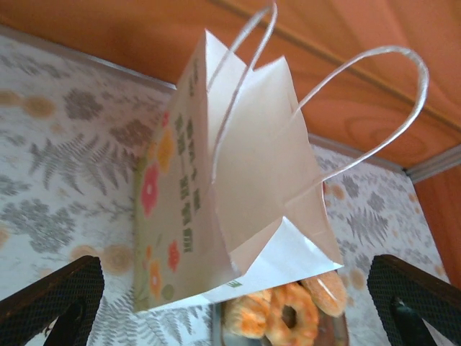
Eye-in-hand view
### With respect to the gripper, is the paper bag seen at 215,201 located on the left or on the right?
left

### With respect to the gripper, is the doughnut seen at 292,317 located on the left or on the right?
right

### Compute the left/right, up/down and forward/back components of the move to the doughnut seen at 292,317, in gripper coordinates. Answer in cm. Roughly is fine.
right: 10; down: 34; forward: 23

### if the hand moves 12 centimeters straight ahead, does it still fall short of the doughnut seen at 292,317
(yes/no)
Yes.

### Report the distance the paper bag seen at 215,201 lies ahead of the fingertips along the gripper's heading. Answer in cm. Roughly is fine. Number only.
7

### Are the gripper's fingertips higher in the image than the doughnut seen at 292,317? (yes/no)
Yes.

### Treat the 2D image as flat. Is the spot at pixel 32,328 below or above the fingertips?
Below.

